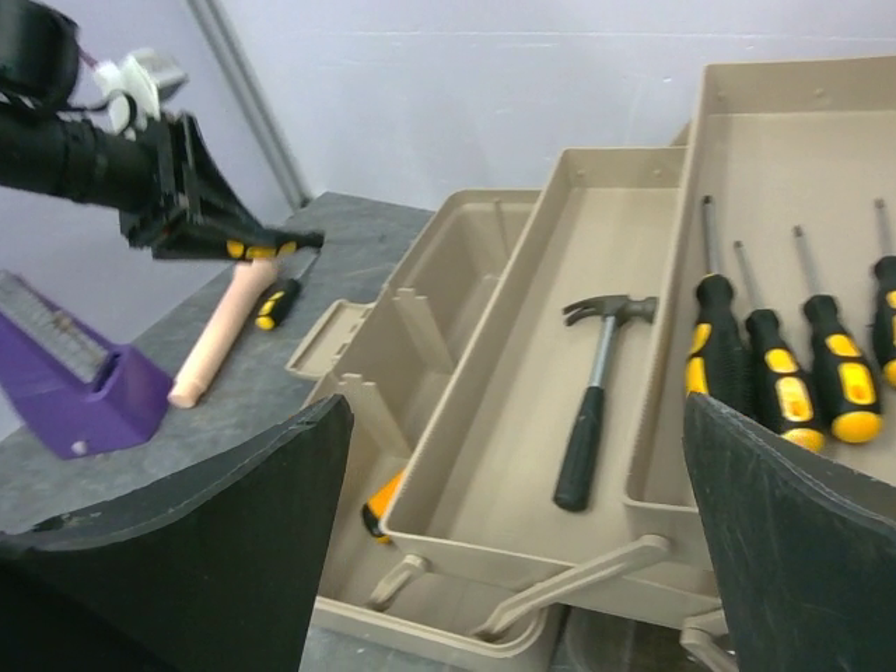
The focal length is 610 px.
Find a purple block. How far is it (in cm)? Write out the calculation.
Location: (49, 363)
Opposite edges: (17, 413), (76, 316)
Span in pixels = √((76 − 17)² + (413 − 316)²) = 114 px
True span ≈ 10.5 cm
Distance = focal length × true span ÷ span in pixels = 610 × 10.5 ÷ 114 = 56.2 cm
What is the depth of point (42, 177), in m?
0.40
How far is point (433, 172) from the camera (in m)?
0.78
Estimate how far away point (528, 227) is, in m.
0.46
